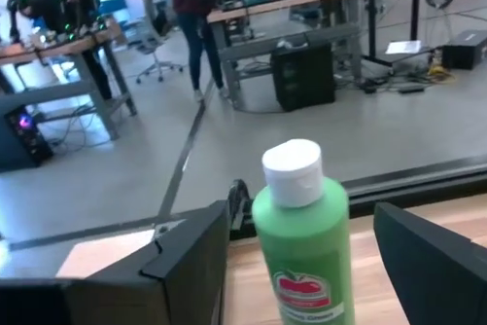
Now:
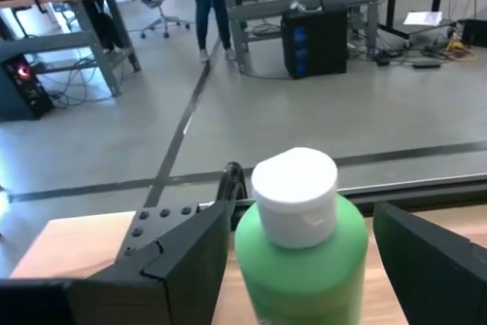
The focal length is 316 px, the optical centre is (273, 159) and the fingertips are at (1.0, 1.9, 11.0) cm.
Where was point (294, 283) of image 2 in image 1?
[294, 232]
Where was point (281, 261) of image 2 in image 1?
[285, 217]
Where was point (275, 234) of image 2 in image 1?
[280, 197]
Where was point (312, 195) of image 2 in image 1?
[303, 165]
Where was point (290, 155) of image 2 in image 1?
[288, 143]
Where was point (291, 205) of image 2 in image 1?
[289, 172]
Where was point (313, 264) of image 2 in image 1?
[307, 218]
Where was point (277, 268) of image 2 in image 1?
[282, 222]
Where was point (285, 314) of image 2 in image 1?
[290, 259]
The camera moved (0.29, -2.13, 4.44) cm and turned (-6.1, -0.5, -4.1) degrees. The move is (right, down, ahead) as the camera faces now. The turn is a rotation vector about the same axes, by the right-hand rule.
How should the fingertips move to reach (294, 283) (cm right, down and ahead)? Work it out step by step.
In image 1: (294, 232)
Lens distortion: small
Without the rotation = (294, 232) rotated by (6.1, 0.5, 4.1) degrees = (292, 199)
Parallax in y = 199 - 283 = -84 px
Pixels from centre = 199 - 159 = 40 px
Depth = (focal length * move down - pixels from centre * move ahead) / parallax = (316 * (-2.13) - 40 * 4.44) / (-84) = (-673.08 - 177.6) / (-84) = -850.68 / (-84) = 10.1 cm
Right of the camera = (x - centre x) * depth / focal length = (294 - 273) * 10.1 / 316 = 0.7 cm
Down from the camera = (y - centre y) * depth / focal length = (283 - 159) * 10.1 / 316 = 4.0 cm
From the fingertips = (right, down, depth) - fingertips = (0.7, 4.0, 10.1) - (1.0, 1.9, 11.0) = (-0.3, 2.1, -0.9) cm
Would closing now pinch that exact spot? maybe
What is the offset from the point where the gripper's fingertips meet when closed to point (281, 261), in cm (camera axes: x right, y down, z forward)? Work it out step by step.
In image 1: (285, 217)
Lens distortion: small
Without the rotation = (285, 217) rotated by (6.1, 0.5, 4.1) degrees = (285, 184)
Parallax in y = 184 - 261 = -77 px
Pixels from centre = 184 - 159 = 25 px
Depth = (focal length * move down - pixels from centre * move ahead) / parallax = (316 * (-2.13) - 25 * 4.44) / (-77) = (-673.08 - 111) / (-77) = -784.08 / (-77) = 10.2 cm
Right of the camera = (x - centre x) * depth / focal length = (281 - 273) * 10.2 / 316 = 0.3 cm
Down from the camera = (y - centre y) * depth / focal length = (261 - 159) * 10.2 / 316 = 3.3 cm
From the fingertips = (right, down, depth) - fingertips = (0.3, 3.3, 10.2) - (1.0, 1.9, 11.0) = (-0.7, 1.4, -0.8) cm
Would closing now pinch that exact spot? maybe
